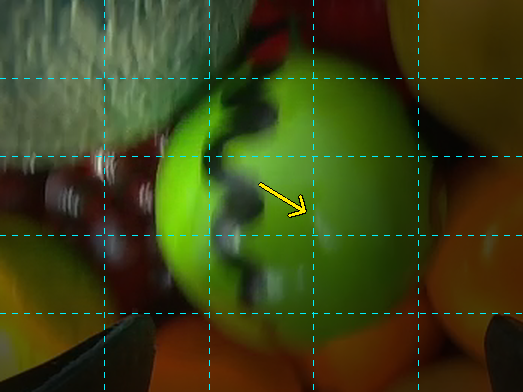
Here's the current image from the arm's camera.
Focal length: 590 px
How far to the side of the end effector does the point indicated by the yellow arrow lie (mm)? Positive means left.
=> +3
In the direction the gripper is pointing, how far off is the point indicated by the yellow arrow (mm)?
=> 16
